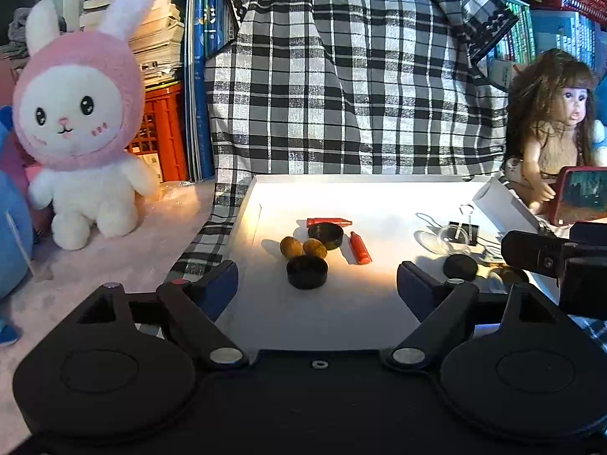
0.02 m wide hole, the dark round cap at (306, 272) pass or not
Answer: no
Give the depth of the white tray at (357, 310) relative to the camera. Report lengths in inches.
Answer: roughly 8.7 in
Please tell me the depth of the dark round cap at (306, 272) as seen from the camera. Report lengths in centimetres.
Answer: roughly 24.5 cm
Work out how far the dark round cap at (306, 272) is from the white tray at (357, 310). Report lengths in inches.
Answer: roughly 2.0 in
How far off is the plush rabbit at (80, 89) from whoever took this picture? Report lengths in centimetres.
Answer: roughly 21.9 cm
